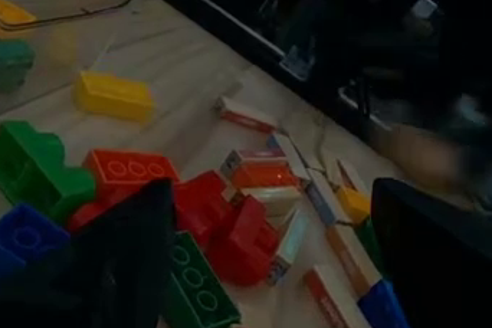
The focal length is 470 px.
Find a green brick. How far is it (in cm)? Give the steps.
Location: (22, 160)
Edge pixels: (7, 198), (62, 146)
Size in the image = sqrt((62 - 7)^2 + (198 - 146)^2) = 76 px
True size: about 4.5 cm
Distance from the camera = focal length * true size / size in the image = 470 * 4.5 / 76 = 27.8 cm
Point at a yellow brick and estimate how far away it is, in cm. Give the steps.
Location: (111, 95)
Edge pixels: (76, 88), (153, 104)
Size in the image = sqrt((153 - 76)^2 + (104 - 88)^2) = 79 px
True size: about 6.9 cm
Distance from the camera = focal length * true size / size in the image = 470 * 6.9 / 79 = 41.1 cm
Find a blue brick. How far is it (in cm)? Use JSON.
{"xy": [25, 236], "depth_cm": 24.2}
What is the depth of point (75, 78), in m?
0.436
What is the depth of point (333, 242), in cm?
44.6
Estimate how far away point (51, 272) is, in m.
0.063
